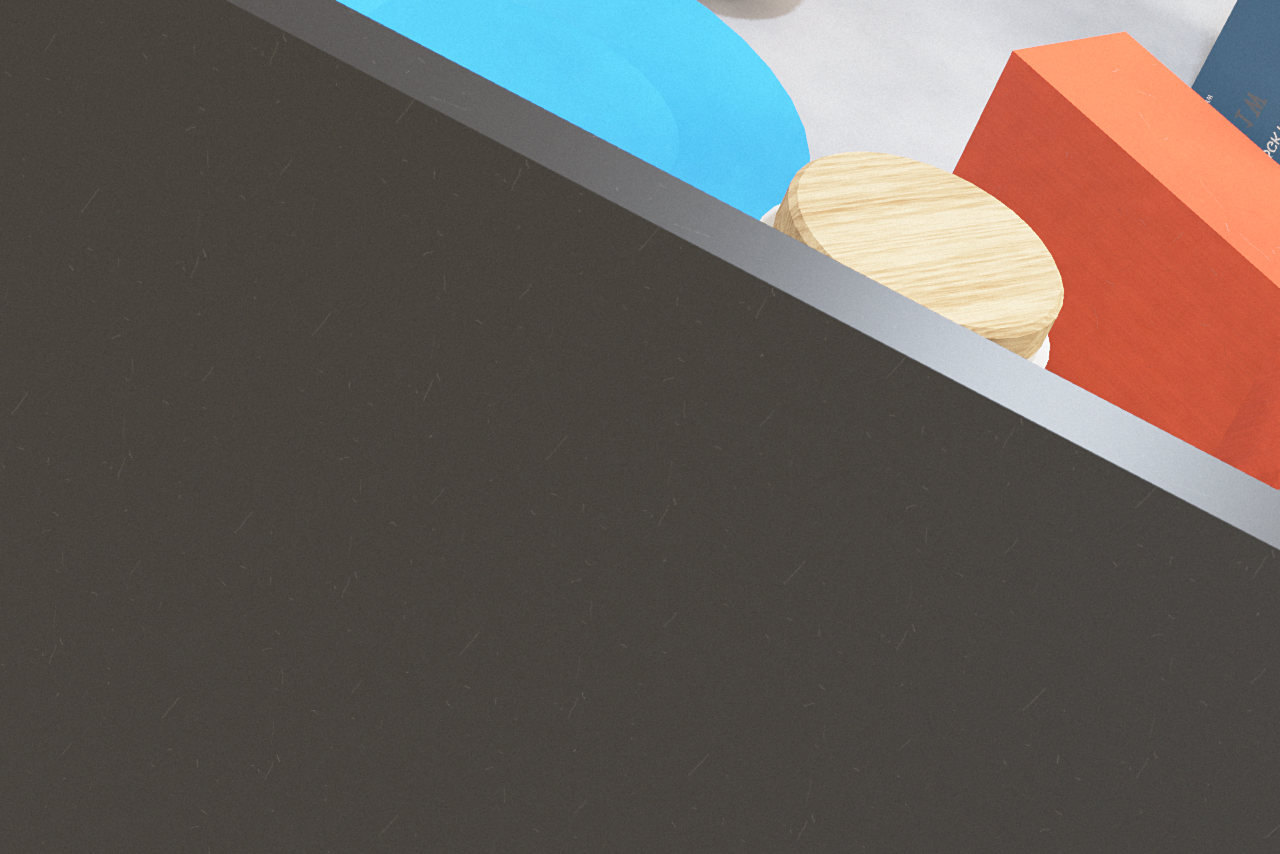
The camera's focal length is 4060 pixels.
farther target (the spot at pixel <319, 628>, the spot at pixel <1172, 394>) ... The spot at pixel <1172, 394>
farther target (the spot at pixel <1253, 163>, the spot at pixel <1249, 122>) ... The spot at pixel <1249, 122>
line length the spot at pixel <1172, 394> to the spot at pixel <319, 628> ... 0.5 metres
